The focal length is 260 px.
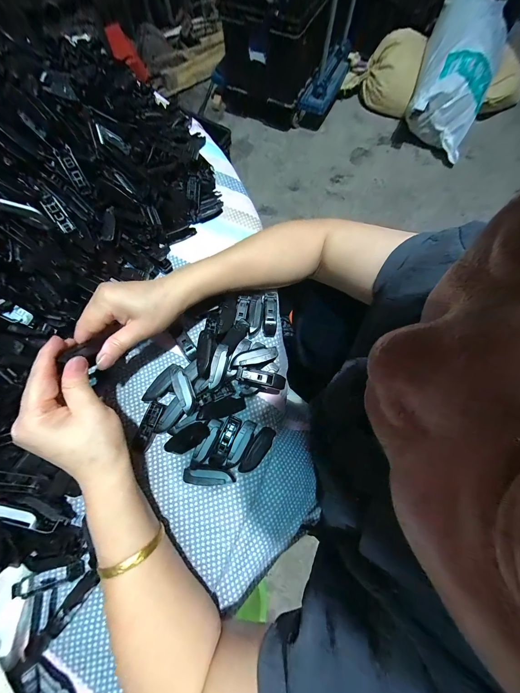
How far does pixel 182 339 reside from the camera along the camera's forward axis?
0.31 metres

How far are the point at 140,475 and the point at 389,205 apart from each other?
1792 millimetres

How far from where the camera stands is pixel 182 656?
8.00 inches

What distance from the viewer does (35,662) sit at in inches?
9.12

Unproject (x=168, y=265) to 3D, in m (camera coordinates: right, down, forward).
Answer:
(-0.124, -0.110, 0.344)

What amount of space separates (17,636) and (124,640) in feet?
0.43

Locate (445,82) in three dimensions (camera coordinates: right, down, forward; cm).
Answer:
(88.2, -125.9, 125.7)

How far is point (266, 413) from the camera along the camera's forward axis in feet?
0.99

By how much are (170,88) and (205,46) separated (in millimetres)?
523

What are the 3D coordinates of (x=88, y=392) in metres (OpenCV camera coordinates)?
(-0.143, 0.039, 0.209)

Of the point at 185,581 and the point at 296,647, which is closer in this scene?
the point at 296,647

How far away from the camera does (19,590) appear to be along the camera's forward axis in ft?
0.78

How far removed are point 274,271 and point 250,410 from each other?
169 mm

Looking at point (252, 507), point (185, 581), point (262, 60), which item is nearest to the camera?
point (185, 581)

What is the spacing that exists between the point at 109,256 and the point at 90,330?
0.14 metres

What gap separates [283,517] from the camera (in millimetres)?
336

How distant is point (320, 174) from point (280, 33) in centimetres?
55.9

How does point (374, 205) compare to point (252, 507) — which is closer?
point (252, 507)

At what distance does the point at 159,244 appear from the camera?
35.3 centimetres

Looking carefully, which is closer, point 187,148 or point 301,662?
point 301,662

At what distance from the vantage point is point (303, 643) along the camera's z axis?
173 mm

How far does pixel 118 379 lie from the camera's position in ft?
1.01

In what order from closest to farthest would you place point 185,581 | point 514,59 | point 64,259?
point 185,581, point 64,259, point 514,59
